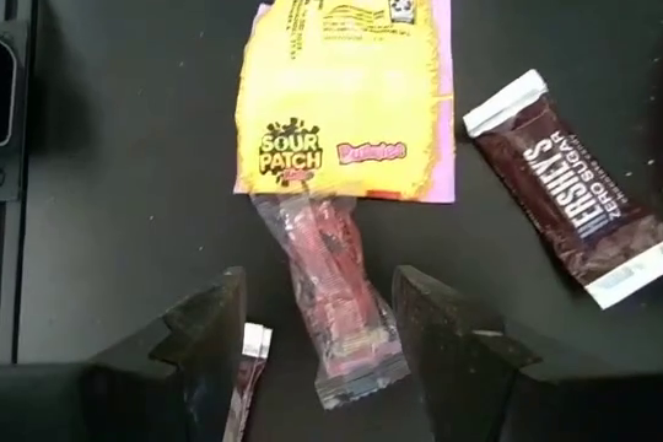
hand lateral shift for the flat yellow packet (centimeters)	right by 1
hand lateral shift for the dark brown bar (centimeters)	right by 9
camera-to-dark brown bar distance (centimeters)	13
the flat yellow packet z distance from camera (centimeters)	14
